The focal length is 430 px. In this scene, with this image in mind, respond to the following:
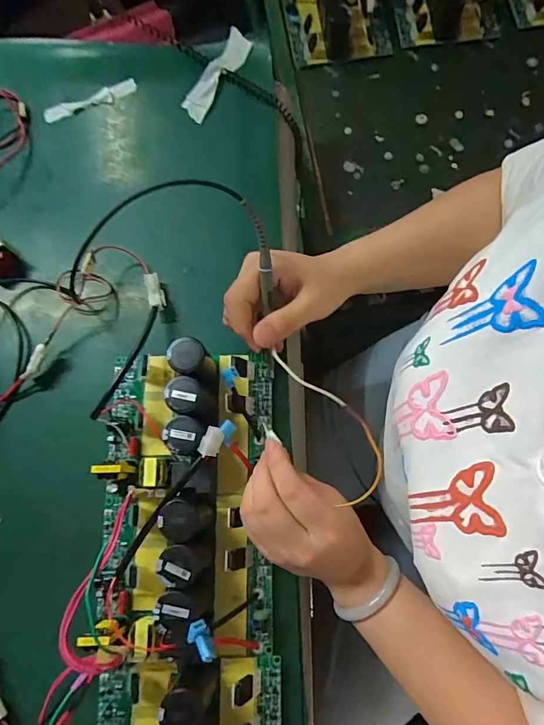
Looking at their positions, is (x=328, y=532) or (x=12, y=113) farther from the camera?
(x=12, y=113)

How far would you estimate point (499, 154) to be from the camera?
54.9 centimetres

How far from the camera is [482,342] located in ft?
0.822

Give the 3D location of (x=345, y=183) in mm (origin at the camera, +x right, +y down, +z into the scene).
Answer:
(98, -226, 561)

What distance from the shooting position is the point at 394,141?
0.567m

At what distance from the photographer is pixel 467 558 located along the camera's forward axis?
0.764ft

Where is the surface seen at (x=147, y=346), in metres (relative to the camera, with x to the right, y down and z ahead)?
(-0.109, -0.012, 0.396)

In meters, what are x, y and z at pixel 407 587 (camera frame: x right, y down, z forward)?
(0.112, 0.184, 0.327)

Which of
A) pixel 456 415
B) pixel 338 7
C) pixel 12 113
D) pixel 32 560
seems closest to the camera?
pixel 456 415

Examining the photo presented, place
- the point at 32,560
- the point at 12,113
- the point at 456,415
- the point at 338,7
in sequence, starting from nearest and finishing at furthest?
the point at 456,415, the point at 32,560, the point at 12,113, the point at 338,7

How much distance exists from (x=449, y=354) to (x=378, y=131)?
0.423m

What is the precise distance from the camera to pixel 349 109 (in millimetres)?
578

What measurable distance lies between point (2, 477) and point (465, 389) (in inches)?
14.86

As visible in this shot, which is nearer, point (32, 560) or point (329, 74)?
point (32, 560)

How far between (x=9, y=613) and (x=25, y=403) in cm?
16.7

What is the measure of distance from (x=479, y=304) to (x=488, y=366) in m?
0.040

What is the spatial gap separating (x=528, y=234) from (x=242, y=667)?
1.191 feet

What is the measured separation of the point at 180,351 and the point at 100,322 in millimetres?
115

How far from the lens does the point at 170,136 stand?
0.464 meters

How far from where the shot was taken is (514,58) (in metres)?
0.563

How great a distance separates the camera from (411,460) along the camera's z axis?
0.938 ft

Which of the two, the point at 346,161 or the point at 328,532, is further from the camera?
the point at 346,161

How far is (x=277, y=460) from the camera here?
0.302m
